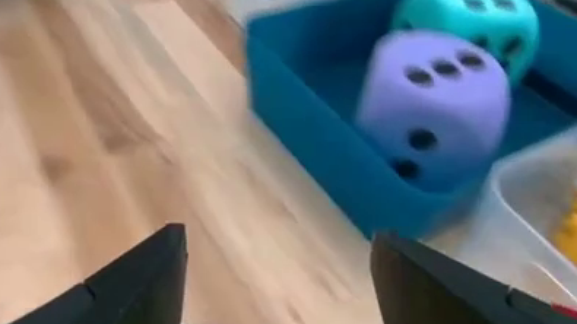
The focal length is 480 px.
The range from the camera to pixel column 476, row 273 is 0.085 m.
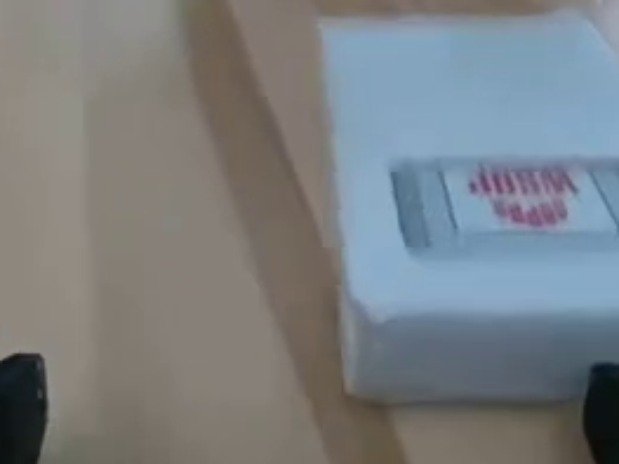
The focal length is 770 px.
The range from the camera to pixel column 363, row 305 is 0.107 m.
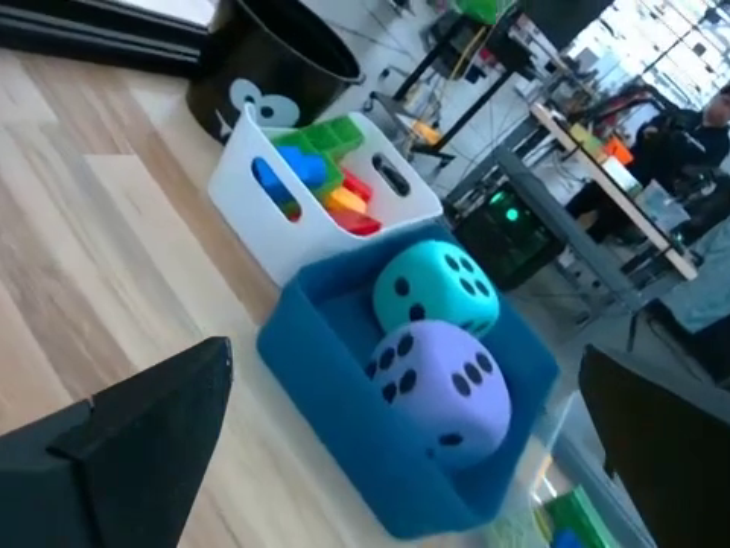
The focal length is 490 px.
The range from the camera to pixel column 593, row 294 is 3.301 m.
